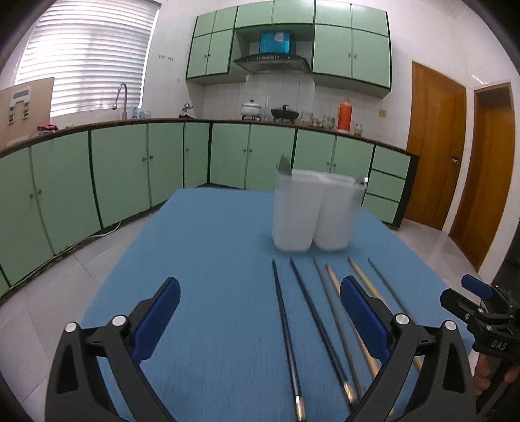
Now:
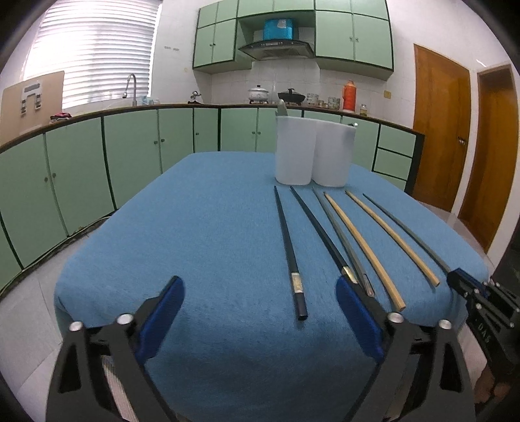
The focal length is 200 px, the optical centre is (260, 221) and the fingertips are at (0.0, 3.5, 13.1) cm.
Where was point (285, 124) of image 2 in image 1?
[288, 185]
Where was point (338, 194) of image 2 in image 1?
[341, 265]
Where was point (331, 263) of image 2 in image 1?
[331, 374]
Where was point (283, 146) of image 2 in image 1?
[284, 209]
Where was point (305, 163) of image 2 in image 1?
[306, 229]
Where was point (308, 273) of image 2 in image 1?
[309, 391]
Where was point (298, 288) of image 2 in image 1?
[302, 416]
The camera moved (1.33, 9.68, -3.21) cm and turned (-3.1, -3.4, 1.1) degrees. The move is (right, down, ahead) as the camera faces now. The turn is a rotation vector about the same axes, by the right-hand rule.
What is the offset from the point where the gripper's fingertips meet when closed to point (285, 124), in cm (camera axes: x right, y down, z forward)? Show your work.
In image 1: (288, 185)
Lens distortion: too large to triangulate
Estimated depth ≈ 30.2 cm
Right of the camera ≈ 4.2 cm
Down from the camera ≈ -16.2 cm
From the fingertips = (right, down, depth) - fingertips = (4.2, -16.2, 30.2) - (0.0, 3.5, 13.1) = (4.2, -19.7, 17.1) cm
Between the fingers? no
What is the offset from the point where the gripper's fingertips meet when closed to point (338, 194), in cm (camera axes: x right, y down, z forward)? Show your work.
In image 1: (341, 265)
Lens distortion: too large to triangulate
Estimated depth ≈ 32.9 cm
Right of the camera ≈ 13.8 cm
Down from the camera ≈ -4.8 cm
From the fingertips = (right, down, depth) - fingertips = (13.8, -4.8, 32.9) - (0.0, 3.5, 13.1) = (13.8, -8.3, 19.8) cm
Between the fingers? no
